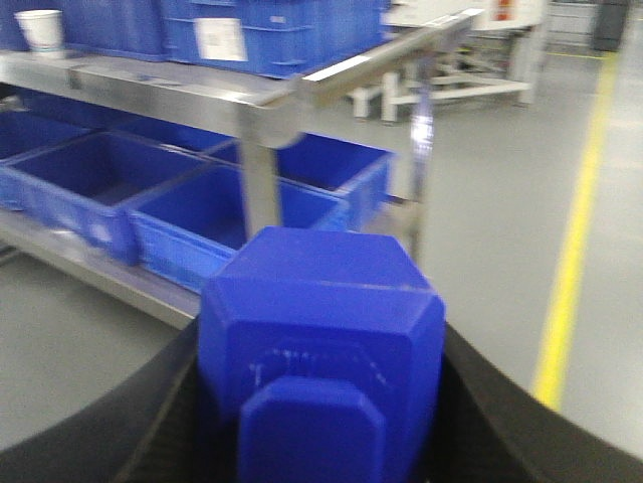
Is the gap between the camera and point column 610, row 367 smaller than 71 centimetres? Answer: No.
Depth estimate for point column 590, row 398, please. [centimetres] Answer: 136
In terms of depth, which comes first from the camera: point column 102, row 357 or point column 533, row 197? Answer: point column 102, row 357
